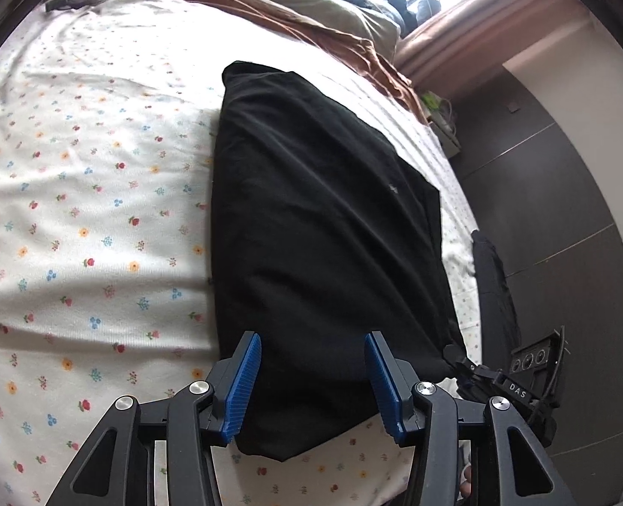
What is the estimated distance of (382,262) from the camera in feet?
0.641

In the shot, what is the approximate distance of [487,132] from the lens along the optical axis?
4.405 ft

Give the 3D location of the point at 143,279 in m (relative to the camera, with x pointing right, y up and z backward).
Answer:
(-0.107, -0.015, -0.144)

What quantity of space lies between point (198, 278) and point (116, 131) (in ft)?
0.529

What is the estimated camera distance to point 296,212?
0.166 m

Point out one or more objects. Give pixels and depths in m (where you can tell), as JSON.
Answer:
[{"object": "bed", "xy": [72, 184]}, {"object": "black garment", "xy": [325, 245], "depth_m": 0.170}]

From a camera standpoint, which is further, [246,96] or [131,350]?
[246,96]

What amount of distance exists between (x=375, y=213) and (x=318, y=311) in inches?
4.12

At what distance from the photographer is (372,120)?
523 millimetres

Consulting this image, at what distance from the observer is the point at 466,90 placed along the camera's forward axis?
4.554 ft

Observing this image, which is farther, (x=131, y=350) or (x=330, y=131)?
(x=330, y=131)

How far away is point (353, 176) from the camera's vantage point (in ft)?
0.702

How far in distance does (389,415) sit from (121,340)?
0.147 meters

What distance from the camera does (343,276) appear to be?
168 millimetres

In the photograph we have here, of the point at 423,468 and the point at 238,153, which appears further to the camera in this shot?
the point at 238,153

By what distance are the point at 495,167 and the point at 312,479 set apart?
178.9cm

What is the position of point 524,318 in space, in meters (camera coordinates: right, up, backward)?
(1.171, -0.336, -1.068)

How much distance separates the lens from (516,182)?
1195mm
